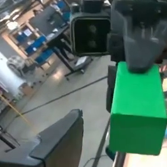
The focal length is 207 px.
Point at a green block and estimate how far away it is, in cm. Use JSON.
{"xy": [137, 110], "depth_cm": 10.7}
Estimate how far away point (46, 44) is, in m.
4.843
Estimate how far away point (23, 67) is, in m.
5.329
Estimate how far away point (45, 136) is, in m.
0.075
